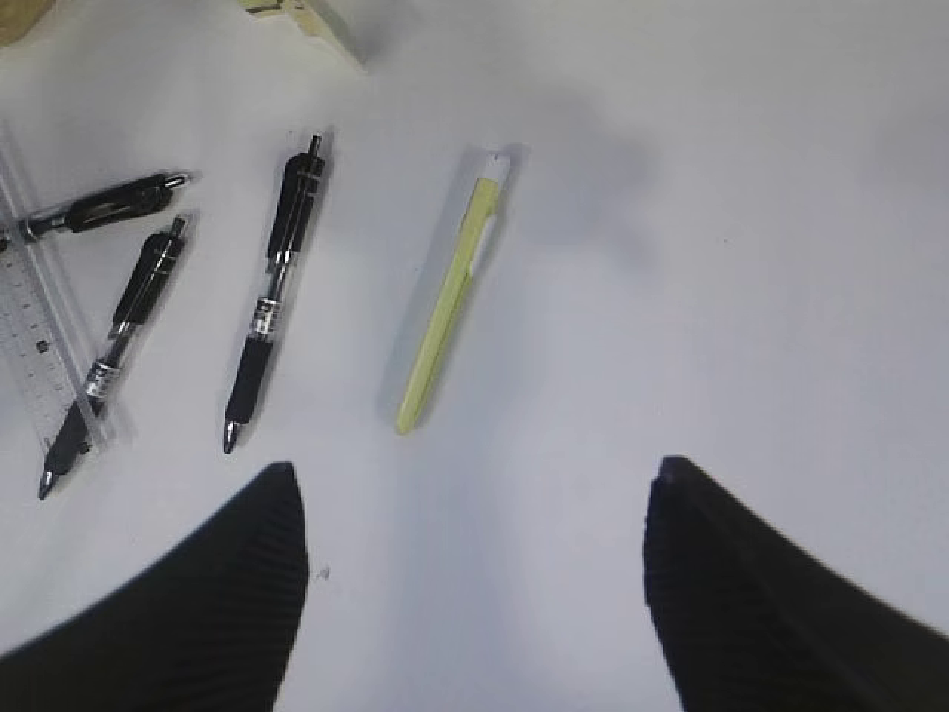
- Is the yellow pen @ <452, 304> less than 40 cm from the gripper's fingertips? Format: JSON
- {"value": true}
